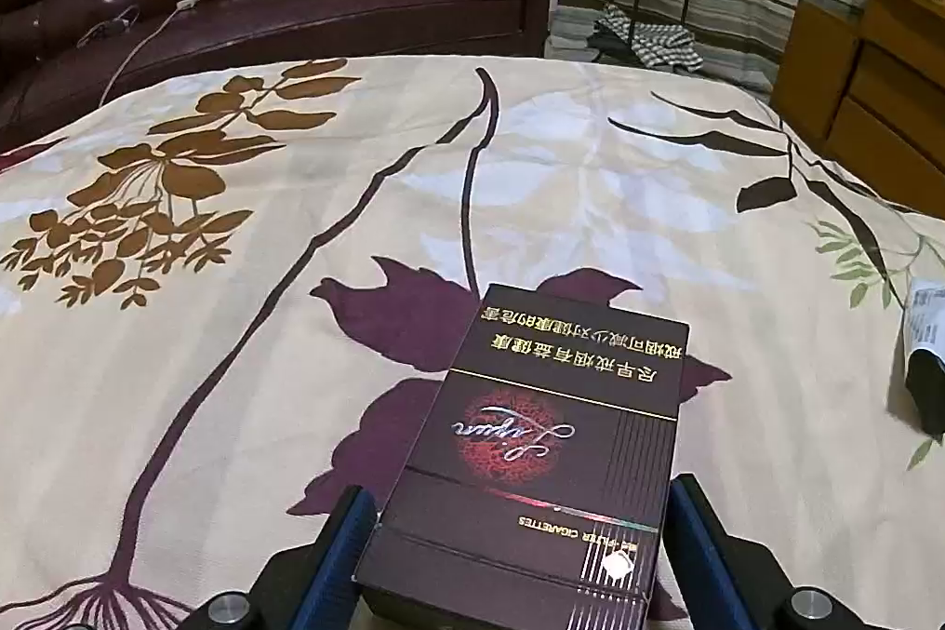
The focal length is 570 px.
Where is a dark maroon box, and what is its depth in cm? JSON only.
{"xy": [517, 534], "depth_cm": 10.4}
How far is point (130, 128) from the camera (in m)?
0.289
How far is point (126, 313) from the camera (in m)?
0.169
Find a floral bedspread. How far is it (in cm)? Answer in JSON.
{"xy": [109, 367], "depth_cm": 15.2}
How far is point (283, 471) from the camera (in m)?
0.137
